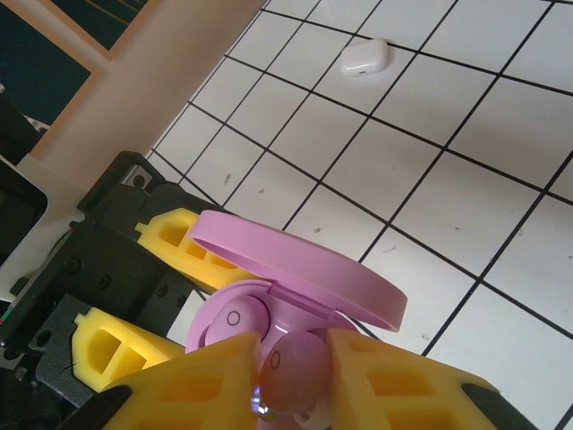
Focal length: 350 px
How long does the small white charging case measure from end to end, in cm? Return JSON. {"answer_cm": 6.8}
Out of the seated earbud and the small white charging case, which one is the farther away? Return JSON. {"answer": "small white charging case"}
